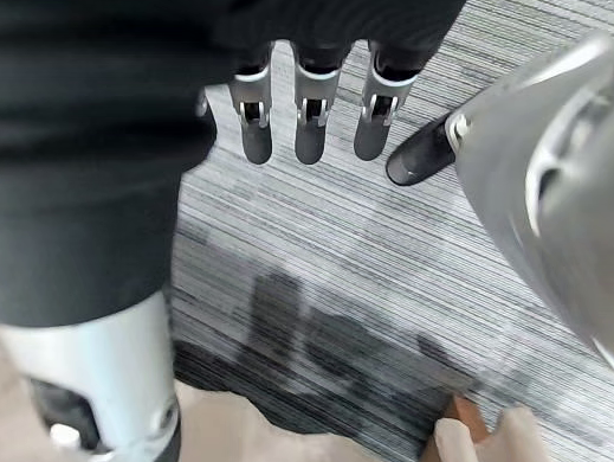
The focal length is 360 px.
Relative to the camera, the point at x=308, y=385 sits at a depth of 61.8 centimeters.
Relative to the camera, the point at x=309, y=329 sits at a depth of 61.5 centimeters.
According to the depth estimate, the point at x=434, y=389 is 58.3 centimeters from the camera.
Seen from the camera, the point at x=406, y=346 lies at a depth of 59.0 centimeters.
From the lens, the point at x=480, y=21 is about 54.9 centimeters away.
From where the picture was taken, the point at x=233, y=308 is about 64.0 centimeters away.
